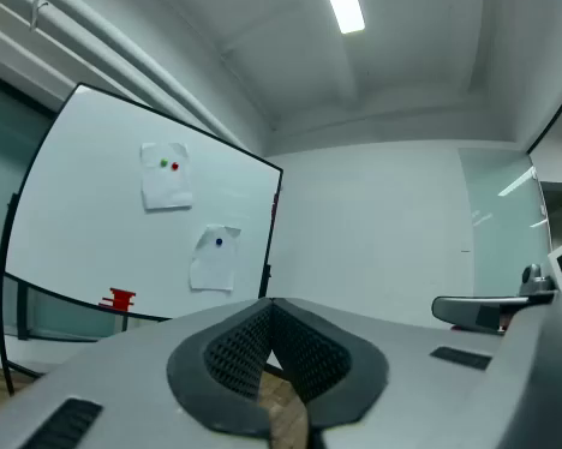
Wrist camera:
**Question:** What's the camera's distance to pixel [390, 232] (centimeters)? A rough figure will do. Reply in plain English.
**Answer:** Pixel [390, 232] lies at roughly 146 centimeters from the camera.

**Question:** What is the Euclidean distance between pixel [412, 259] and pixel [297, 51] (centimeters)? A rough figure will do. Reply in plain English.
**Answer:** Straight-line distance, pixel [412, 259] to pixel [297, 51]: 230 centimeters.

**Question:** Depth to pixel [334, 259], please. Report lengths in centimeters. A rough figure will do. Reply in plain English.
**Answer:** Pixel [334, 259] is at a depth of 166 centimeters.

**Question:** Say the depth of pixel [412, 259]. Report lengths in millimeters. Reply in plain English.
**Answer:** Pixel [412, 259] is at a depth of 1328 millimeters.

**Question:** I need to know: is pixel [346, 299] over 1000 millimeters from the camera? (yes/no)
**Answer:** yes

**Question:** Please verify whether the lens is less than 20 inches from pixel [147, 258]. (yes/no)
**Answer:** no

